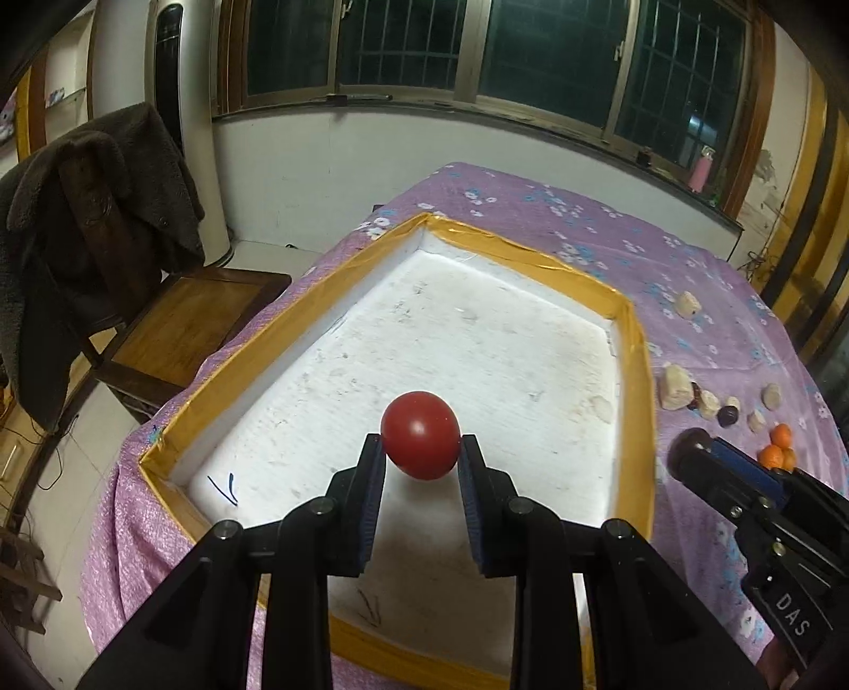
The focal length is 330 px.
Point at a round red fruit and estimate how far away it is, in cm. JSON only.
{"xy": [421, 442], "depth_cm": 10.4}
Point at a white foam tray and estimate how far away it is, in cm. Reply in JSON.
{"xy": [634, 382], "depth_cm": 20.3}
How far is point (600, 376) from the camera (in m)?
0.23
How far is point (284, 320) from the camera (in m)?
0.17
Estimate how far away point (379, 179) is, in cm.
129.0
